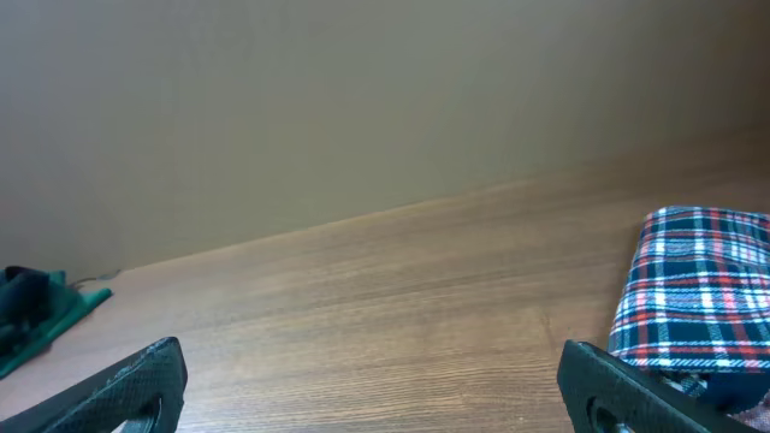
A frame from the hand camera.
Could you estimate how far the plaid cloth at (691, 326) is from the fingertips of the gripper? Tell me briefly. 10.2 inches.
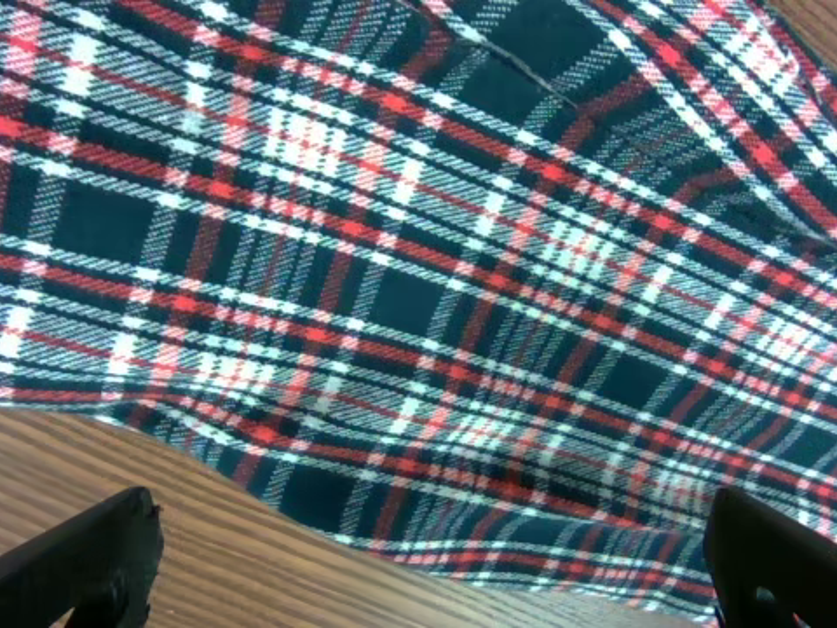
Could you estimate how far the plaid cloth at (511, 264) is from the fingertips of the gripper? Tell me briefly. 4.4 inches.
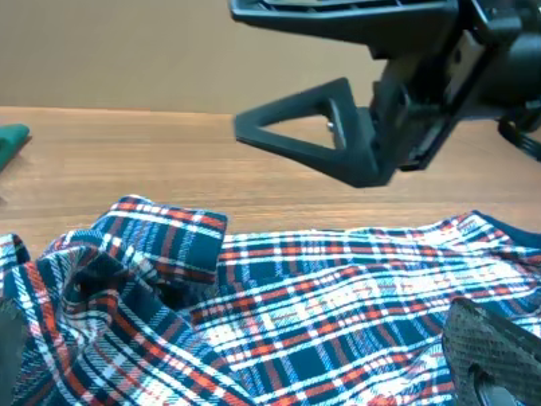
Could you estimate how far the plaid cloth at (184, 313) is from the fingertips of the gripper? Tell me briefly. 8.5 inches.
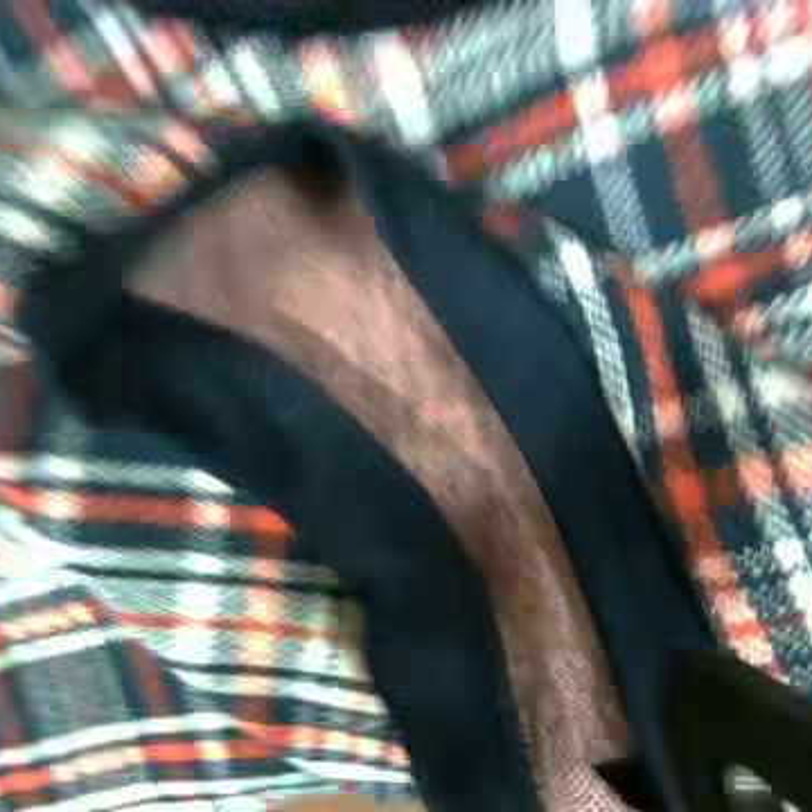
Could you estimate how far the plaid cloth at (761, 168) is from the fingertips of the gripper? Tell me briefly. 4.1 inches.
